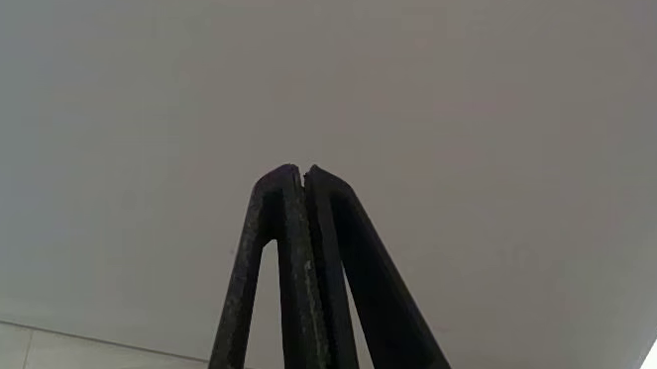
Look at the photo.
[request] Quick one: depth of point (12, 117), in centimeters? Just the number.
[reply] 72.3
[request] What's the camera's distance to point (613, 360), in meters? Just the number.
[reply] 0.801
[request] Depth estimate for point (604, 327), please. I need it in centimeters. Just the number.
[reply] 76.9
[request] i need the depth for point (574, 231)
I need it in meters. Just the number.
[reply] 0.691
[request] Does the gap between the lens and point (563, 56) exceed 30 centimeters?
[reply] Yes
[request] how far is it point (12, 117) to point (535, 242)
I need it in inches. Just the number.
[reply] 23.9
